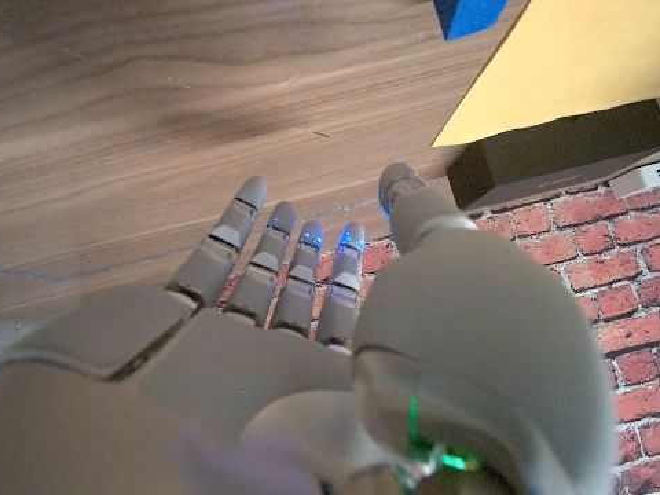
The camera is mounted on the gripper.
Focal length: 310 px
**Question:** Depth of the point at column 653, row 315 from the viewer? A rough figure will do. Answer in a sentence.
**Answer:** Looking through the camera, the point at column 653, row 315 is about 72 cm away.

**Question:** Straight-line distance, the point at column 157, row 51 to the point at column 623, row 200? A rough figure will do. Answer in a sentence.
**Answer:** A straight line from the point at column 157, row 51 to the point at column 623, row 200 would be 100 cm long.

**Question:** Next, the distance between the point at column 514, row 205 and the point at column 300, row 77. A rough figure will do. Answer in a sentence.
**Answer:** The distance separating the point at column 514, row 205 and the point at column 300, row 77 is roughly 72 cm.

**Question:** Let me know the depth of the point at column 514, row 205. A rough figure will do. Answer in a sentence.
**Answer:** The point at column 514, row 205 sits 74 cm from the camera.

**Question:** How far does the point at column 300, row 77 lie from the point of view of this shot? A rough figure will do. Answer in a sentence.
**Answer:** Seen from the camera, the point at column 300, row 77 lies at a depth of 18 cm.

**Question:** Tell me the distance from the viewpoint to the point at column 623, row 200. A rough figure will do. Answer in a sentence.
**Answer:** Along the camera's viewing axis, the point at column 623, row 200 is 77 cm out.

